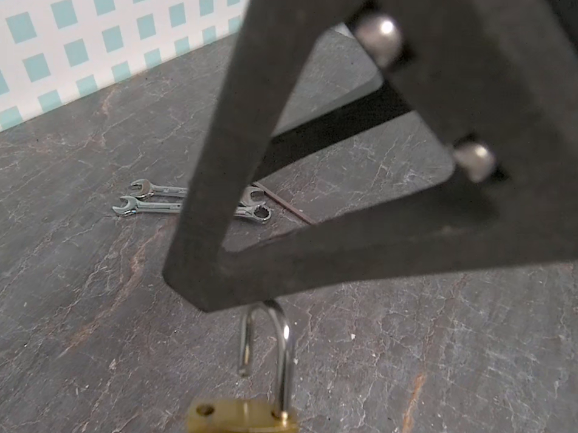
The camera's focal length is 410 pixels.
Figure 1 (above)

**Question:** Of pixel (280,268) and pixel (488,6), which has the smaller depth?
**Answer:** Pixel (488,6).

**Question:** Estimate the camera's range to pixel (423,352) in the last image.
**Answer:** 0.335 m.

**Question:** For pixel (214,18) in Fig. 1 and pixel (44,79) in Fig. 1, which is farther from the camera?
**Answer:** Pixel (214,18) in Fig. 1.

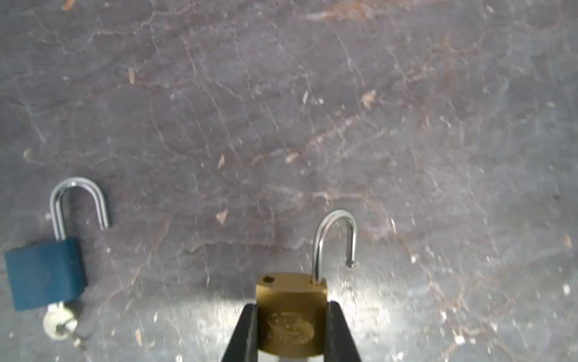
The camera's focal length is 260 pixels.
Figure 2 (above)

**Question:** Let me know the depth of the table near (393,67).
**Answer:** 0.126 m.

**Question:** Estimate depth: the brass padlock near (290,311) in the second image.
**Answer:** 0.087 m.

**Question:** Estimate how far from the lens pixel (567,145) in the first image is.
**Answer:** 0.056 m.

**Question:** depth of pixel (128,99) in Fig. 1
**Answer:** 0.563 m.

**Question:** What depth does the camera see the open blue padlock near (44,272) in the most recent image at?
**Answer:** 0.110 m.

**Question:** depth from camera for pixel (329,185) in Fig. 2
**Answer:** 0.128 m.

